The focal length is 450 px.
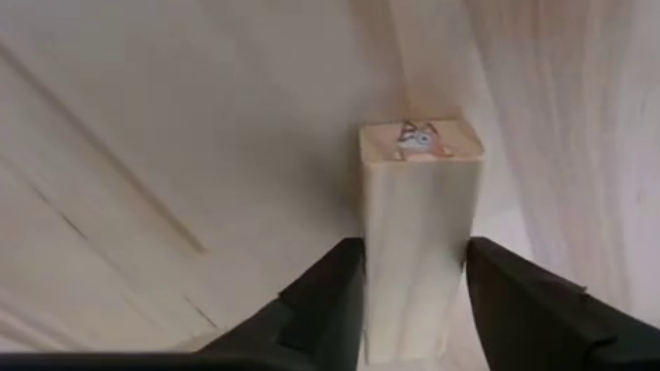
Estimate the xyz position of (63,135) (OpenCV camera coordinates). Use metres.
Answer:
(-0.054, -0.010, 0.098)

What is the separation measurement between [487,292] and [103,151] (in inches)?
3.35

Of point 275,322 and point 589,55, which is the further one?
point 589,55

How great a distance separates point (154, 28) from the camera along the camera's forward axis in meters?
0.085

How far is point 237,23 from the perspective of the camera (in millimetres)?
84

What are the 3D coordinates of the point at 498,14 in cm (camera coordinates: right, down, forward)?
(3.2, -3.3, 8.4)

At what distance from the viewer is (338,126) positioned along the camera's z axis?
9.9 cm

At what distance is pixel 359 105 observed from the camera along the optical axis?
9.6cm

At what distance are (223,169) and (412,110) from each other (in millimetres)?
44

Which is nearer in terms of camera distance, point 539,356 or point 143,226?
point 539,356

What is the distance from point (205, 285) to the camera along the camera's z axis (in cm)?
13.0

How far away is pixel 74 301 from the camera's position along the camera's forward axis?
13.2 centimetres

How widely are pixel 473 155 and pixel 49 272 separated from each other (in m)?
0.110

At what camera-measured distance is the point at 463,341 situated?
157 millimetres

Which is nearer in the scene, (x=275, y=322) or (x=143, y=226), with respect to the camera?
(x=275, y=322)

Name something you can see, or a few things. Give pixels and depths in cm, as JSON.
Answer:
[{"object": "tan block", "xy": [415, 241], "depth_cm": 9.8}]

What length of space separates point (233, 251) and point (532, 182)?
0.079 meters

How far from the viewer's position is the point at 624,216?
121 mm
